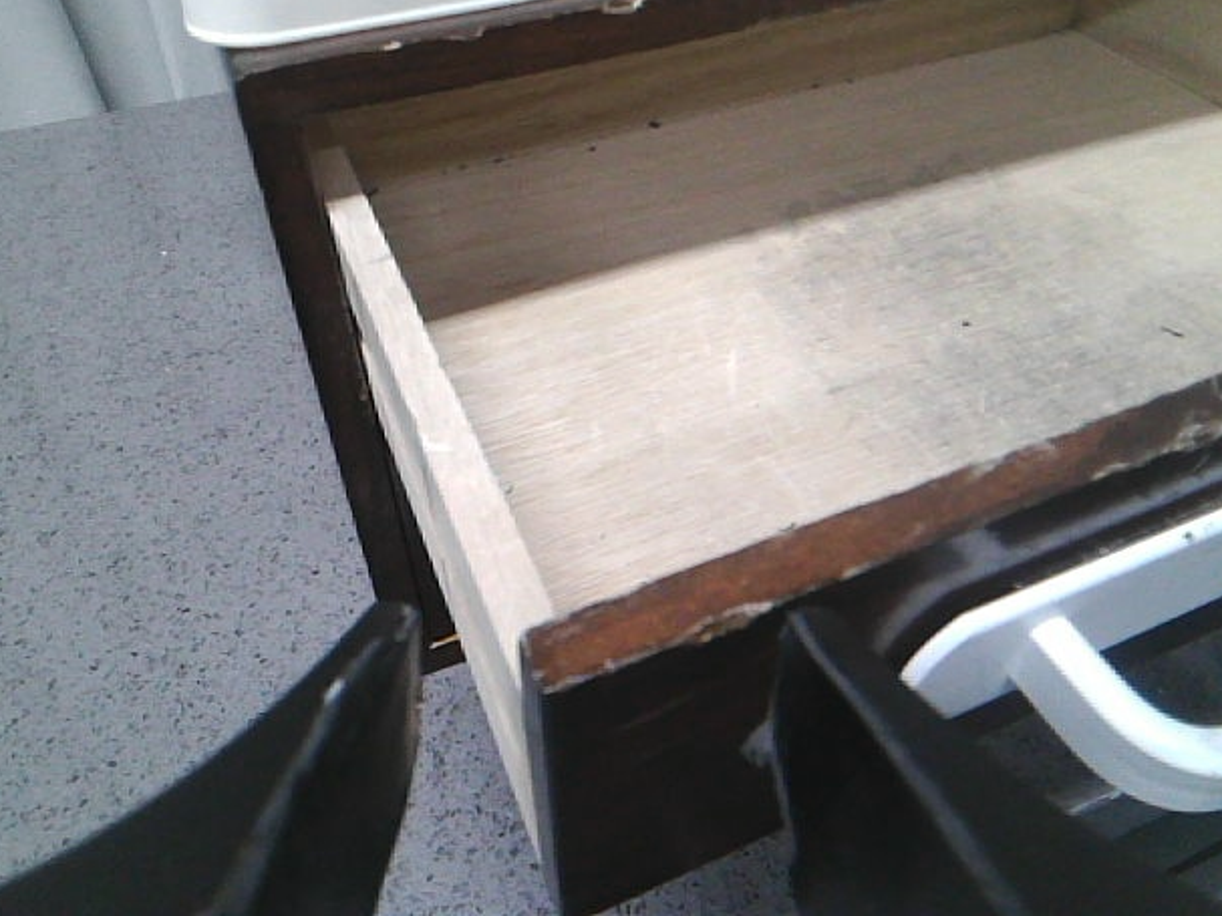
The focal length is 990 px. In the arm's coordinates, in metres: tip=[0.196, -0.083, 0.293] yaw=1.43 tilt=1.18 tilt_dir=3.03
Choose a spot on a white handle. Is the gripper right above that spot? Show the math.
White handle: pixel (1084, 655)
Going straight down, the gripper lands at: (595, 674)
Gap right in the image ≈ 0.071 m
Gap up in the image ≈ 0.019 m
Image right, in the arm's axes = (cos(yaw), sin(yaw)) = (cos(1.43), sin(1.43)) = (0.140, 0.990)
Image up, in the arm's axes = (-sin(yaw), cos(yaw)) = (-0.990, 0.140)
Move = gap right × image right + gap up × image up = 0.071 × (0.140, 0.990) + 0.019 × (-0.990, 0.140) = (-0.009, 0.073) m
New position = tip + move = (0.196, -0.083) + (-0.009, 0.073) = (0.187, -0.010) m
Distance to move = √((-0.009)² + 0.073²) = 0.074 m
Lined up (within 0.02 m)? 0.074 ≥ 0.02, so no
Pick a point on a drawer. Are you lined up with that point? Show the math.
Drawer: pixel (800, 355)
Going straight down, the gripper lands at: (595, 674)
Gap right in the image ≈ 0.050 m
Gap up in the image ≈ 0.135 m
Image right, in the arm's axes = (cos(yaw), sin(yaw)) = (cos(1.43), sin(1.43)) = (0.140, 0.990)
Image up, in the arm's axes = (-sin(yaw), cos(yaw)) = (-0.990, 0.140)
Move = gap right × image right + gap up × image up = 0.050 × (0.140, 0.990) + 0.135 × (-0.990, 0.140) = (-0.127, 0.068) m
New position = tip + move = (0.196, -0.083) + (-0.127, 0.068) = (0.069, -0.015) m
Distance to move = √((-0.127)² + 0.068²) = 0.144 m
Lined up (within 0.02 m)? 0.144 ≥ 0.02, so no
